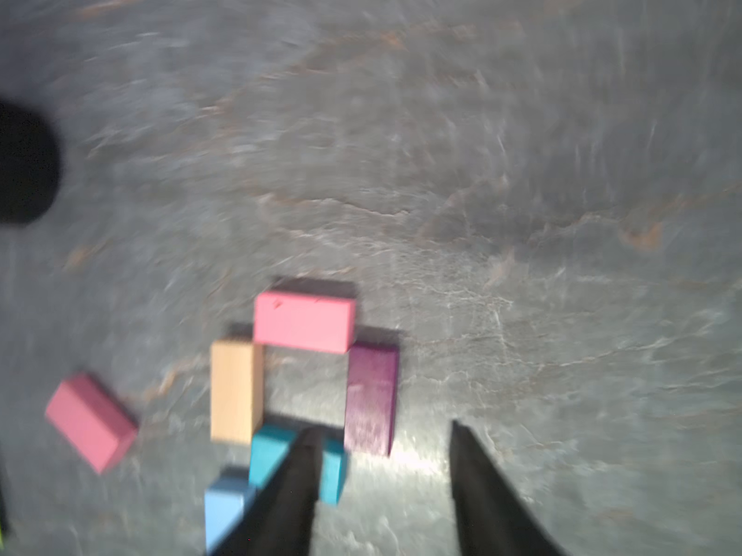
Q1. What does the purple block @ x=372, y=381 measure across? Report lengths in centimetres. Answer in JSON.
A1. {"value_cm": 2.9}

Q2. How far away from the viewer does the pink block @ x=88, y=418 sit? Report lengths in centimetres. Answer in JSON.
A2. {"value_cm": 21.7}

